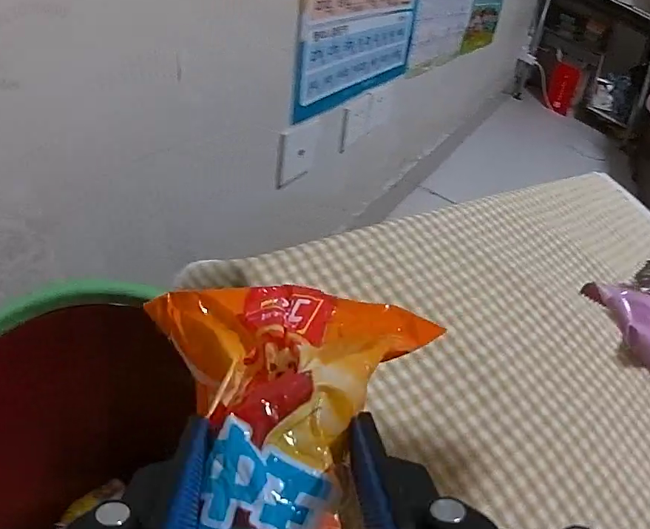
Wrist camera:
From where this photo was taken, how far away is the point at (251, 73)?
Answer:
491 millimeters or so.
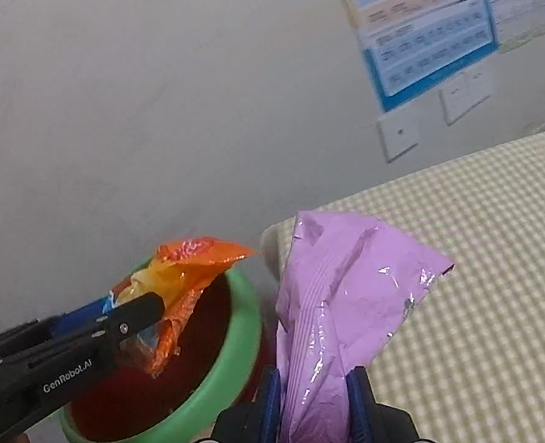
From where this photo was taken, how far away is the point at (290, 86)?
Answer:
547 millimeters or so.
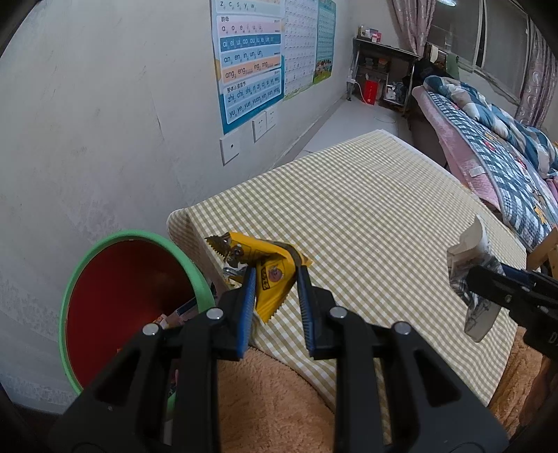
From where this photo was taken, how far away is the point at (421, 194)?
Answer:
335 millimeters or so.
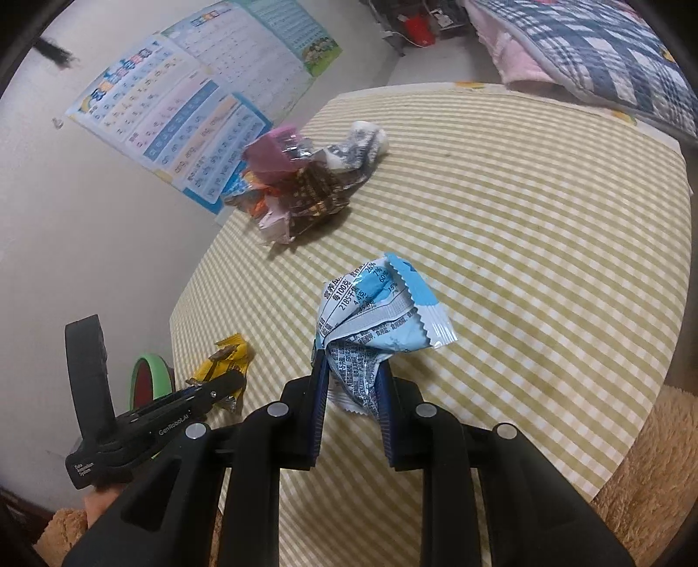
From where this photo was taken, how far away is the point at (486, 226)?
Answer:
152 millimeters or so.
